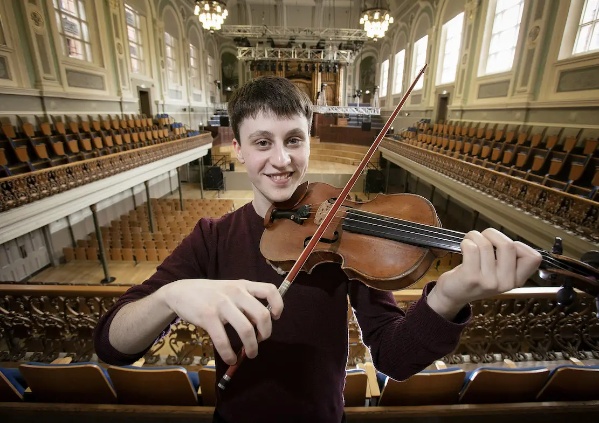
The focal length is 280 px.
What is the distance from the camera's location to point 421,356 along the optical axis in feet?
2.69

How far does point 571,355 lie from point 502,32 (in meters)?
9.33

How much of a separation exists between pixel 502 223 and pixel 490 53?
6936 millimetres

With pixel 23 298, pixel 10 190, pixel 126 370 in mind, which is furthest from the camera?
pixel 10 190

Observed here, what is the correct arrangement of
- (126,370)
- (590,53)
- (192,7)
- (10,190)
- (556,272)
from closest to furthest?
(556,272), (126,370), (10,190), (590,53), (192,7)

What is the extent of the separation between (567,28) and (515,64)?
1426 mm

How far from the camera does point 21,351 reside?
257cm

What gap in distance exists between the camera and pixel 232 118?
3.56 feet

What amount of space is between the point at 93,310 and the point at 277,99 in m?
2.60

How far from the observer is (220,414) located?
3.30ft

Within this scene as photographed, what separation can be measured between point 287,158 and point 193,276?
55 cm

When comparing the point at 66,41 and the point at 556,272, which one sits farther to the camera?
the point at 66,41

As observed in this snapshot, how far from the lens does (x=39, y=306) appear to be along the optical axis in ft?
8.25

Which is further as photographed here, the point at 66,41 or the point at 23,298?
the point at 66,41

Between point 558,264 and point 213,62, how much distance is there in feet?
73.1

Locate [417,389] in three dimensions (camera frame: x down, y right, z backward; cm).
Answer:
(111, 73, -176)

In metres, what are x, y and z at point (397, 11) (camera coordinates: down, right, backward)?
(-11.37, 5.53, -16.03)

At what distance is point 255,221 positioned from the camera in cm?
114

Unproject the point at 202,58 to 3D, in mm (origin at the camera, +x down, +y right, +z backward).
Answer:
(-9372, -5940, -17312)

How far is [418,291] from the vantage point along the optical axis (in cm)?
243

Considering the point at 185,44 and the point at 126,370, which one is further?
the point at 185,44

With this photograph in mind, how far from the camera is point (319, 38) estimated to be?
18266 mm

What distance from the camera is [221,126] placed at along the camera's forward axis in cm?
1619
